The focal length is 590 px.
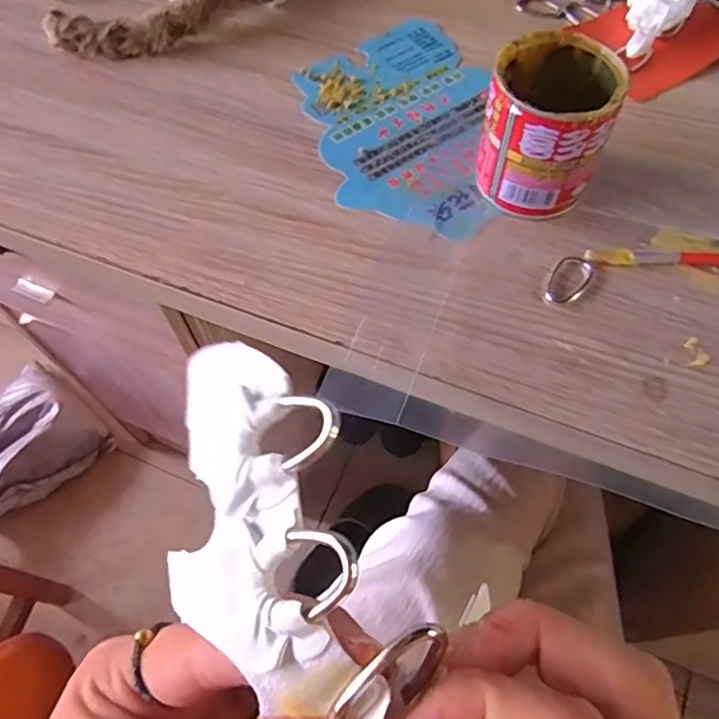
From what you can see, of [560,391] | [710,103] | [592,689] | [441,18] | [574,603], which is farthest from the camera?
[574,603]

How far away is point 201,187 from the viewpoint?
1.138ft

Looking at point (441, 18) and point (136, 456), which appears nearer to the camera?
point (441, 18)

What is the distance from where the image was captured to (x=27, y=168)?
1.166ft

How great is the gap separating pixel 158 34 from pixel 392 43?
15.6 centimetres

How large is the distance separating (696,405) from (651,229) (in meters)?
0.105

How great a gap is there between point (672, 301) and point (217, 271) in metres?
0.240

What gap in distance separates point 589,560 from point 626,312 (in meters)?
0.337

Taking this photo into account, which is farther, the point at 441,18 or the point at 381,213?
the point at 441,18

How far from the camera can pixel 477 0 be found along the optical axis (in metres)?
0.434

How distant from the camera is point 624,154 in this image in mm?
352

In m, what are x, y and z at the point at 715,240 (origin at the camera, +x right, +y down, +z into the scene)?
(0.192, -0.064, 0.321)

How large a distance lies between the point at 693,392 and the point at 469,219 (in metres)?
0.146

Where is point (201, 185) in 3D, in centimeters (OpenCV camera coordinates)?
(-9.2, -10.1, 34.8)

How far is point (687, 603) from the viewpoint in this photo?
2.176 ft

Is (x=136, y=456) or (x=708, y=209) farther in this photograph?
(x=136, y=456)

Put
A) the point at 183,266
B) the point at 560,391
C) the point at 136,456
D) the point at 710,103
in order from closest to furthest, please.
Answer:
the point at 560,391
the point at 183,266
the point at 710,103
the point at 136,456

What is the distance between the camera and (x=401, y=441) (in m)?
0.999

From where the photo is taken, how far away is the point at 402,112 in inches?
14.85

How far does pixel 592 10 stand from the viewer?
42.1 centimetres

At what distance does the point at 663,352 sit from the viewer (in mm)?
295

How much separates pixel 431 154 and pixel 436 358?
0.143 meters

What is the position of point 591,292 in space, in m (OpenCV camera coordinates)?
(0.122, -0.035, 0.312)
